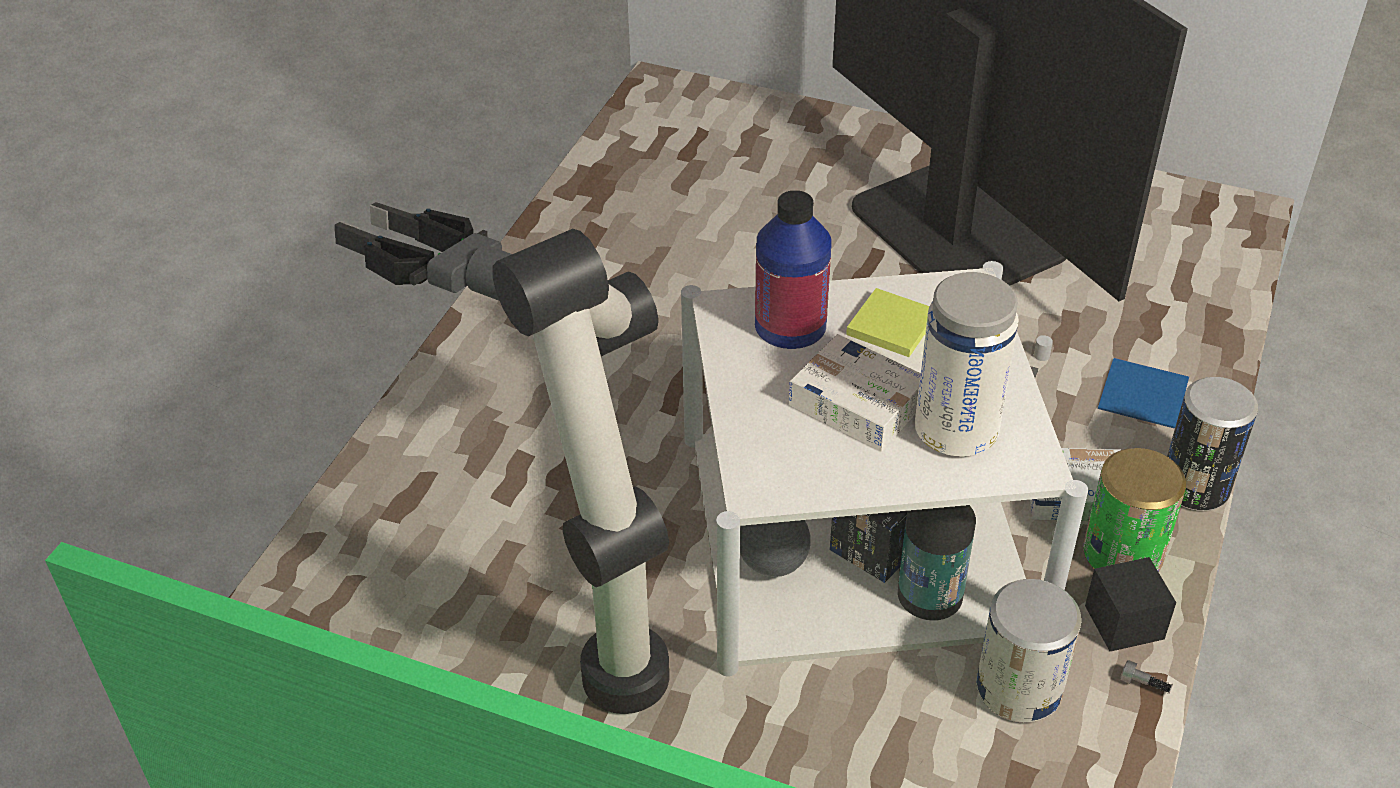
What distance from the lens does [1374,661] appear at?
2245mm

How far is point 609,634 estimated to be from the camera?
4.315 ft

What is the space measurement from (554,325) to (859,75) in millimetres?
869

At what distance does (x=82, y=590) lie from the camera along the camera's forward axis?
1227mm

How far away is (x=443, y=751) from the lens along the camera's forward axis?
1181 millimetres

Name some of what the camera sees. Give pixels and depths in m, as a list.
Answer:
- monitor (1016, 128): 1.661 m
- jar (966, 363): 1.230 m

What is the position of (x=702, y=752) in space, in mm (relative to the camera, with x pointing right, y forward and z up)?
(2, 1340, -302)

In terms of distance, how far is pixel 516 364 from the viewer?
1.68m

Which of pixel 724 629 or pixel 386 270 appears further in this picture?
pixel 386 270

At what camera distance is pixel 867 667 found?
1400mm

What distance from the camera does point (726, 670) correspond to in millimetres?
1389

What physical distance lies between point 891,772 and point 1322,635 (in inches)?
47.39

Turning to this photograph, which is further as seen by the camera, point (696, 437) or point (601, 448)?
point (696, 437)

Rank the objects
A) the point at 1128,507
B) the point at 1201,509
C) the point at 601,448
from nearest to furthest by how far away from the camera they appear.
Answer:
the point at 601,448 → the point at 1128,507 → the point at 1201,509

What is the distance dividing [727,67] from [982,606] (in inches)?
35.30

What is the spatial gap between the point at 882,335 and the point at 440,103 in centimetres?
205.8

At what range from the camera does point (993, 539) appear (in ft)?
4.90

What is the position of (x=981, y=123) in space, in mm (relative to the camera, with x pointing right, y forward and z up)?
(301, 1698, 289)
